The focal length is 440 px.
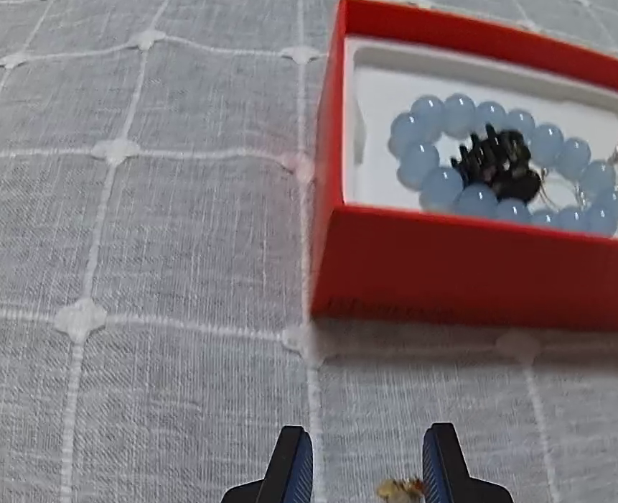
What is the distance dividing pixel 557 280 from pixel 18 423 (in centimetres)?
16.5

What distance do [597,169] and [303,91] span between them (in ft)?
0.41

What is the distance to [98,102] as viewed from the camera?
20.9cm

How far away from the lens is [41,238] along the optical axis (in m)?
0.17

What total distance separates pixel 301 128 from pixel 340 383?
0.10 m

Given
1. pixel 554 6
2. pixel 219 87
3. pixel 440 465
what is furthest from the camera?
pixel 554 6

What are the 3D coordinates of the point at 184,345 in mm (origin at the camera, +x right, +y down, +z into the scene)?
(-38, 27, 154)

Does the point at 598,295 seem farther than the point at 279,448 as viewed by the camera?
Yes

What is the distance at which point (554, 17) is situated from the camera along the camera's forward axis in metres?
0.31

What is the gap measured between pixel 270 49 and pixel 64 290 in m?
0.15

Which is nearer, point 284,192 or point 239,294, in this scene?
point 239,294

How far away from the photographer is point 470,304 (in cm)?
15.7

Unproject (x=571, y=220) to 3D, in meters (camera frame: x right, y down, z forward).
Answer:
(0.080, -0.011, 0.148)

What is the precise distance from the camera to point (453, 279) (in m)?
0.14

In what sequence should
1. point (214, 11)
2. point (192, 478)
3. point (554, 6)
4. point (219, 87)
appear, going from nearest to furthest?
point (192, 478), point (219, 87), point (214, 11), point (554, 6)

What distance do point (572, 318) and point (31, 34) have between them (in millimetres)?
288

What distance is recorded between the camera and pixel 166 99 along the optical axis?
211mm

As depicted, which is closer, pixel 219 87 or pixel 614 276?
pixel 614 276

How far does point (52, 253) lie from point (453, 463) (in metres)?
0.14

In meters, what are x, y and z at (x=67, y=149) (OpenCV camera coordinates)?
(-0.097, -0.041, 0.192)

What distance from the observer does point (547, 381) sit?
16.0 centimetres

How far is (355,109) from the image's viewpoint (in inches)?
6.34

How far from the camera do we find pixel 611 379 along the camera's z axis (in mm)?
162
